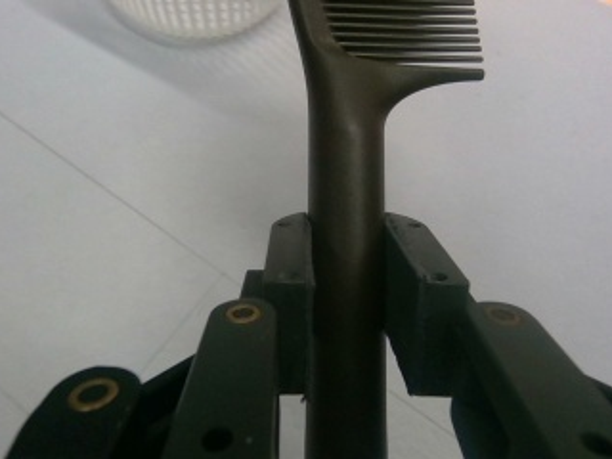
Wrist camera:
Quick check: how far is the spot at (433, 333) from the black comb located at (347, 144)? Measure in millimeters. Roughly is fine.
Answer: 39 millimetres
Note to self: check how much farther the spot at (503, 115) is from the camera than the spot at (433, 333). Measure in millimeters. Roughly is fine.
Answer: 165 millimetres
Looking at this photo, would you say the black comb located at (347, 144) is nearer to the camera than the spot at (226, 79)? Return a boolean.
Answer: true
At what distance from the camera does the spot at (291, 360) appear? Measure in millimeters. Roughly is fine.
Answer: 74 millimetres
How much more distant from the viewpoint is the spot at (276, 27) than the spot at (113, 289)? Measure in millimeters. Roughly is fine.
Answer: 68 millimetres
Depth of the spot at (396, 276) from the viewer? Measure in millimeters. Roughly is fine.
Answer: 85 millimetres
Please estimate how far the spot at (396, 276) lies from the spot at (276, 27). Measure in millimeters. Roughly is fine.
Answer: 223 millimetres
